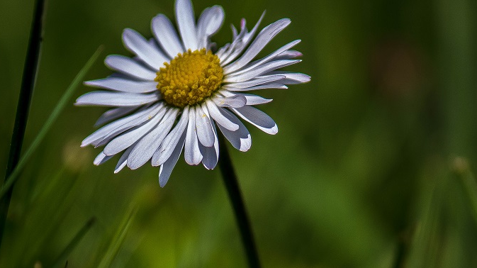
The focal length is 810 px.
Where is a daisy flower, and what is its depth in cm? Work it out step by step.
Position in the image: (186, 91)
Endpoints: (82, 142), (298, 40)
Span in the image = sqrt((298 - 82)^2 + (142 - 40)^2) = 239 px
Actual span ≈ 2.5 cm
Depth = focal length * actual span / span in the image = 810 * 2.5 / 239 = 8.5 cm
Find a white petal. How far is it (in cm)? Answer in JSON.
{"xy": [115, 98], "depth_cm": 8.9}
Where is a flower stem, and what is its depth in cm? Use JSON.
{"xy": [251, 257], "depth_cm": 8.4}
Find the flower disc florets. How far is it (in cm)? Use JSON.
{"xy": [189, 78], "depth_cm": 8.5}
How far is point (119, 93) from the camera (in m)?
0.091
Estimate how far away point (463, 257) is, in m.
0.112
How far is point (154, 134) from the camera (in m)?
0.084
